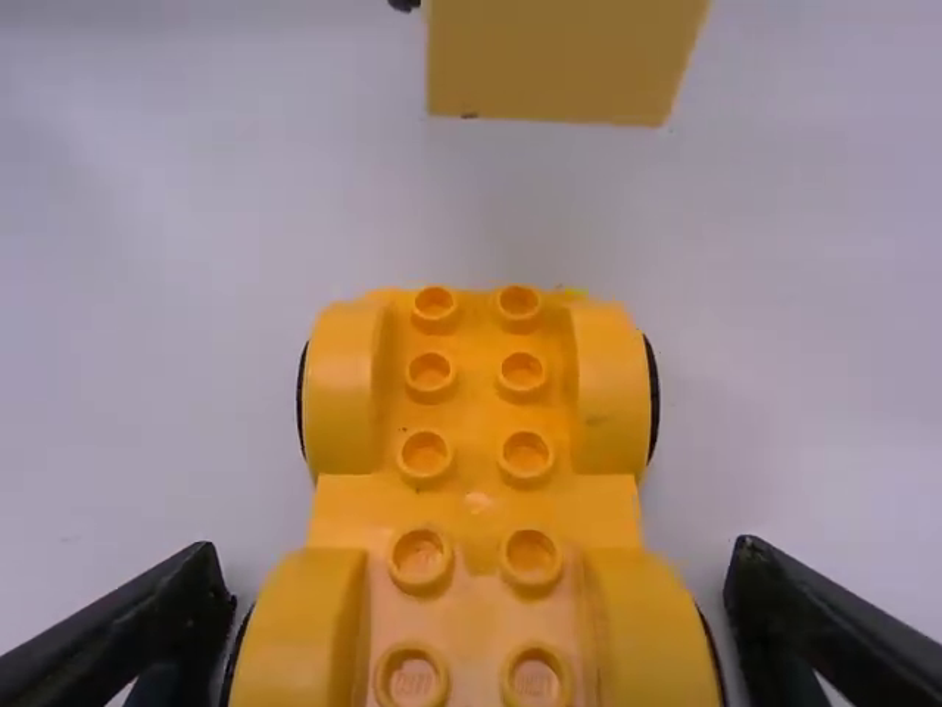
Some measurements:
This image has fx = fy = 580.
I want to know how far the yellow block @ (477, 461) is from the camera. Roughly 0.094 m.
